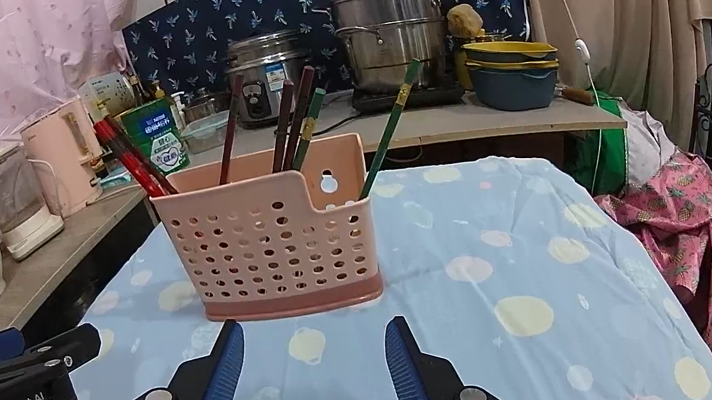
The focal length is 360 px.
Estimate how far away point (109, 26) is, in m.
0.996
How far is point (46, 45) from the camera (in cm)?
78.0
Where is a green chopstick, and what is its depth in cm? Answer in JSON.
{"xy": [414, 65], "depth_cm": 24.5}
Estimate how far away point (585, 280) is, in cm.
27.8
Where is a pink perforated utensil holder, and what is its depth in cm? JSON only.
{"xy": [261, 245], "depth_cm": 30.5}
